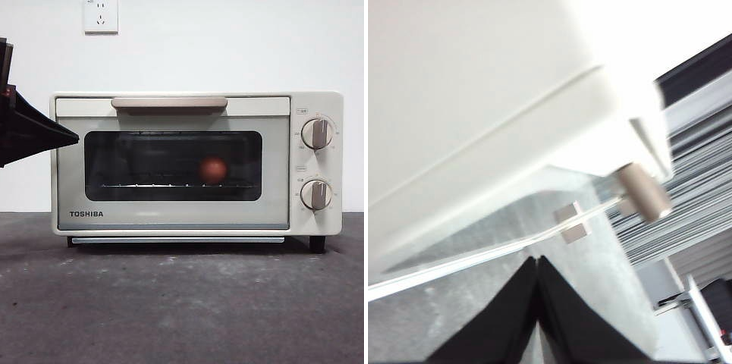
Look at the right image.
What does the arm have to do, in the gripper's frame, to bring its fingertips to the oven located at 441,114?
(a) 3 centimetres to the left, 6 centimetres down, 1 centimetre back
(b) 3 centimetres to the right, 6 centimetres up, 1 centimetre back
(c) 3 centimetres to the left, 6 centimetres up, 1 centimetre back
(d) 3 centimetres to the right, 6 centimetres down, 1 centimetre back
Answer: c
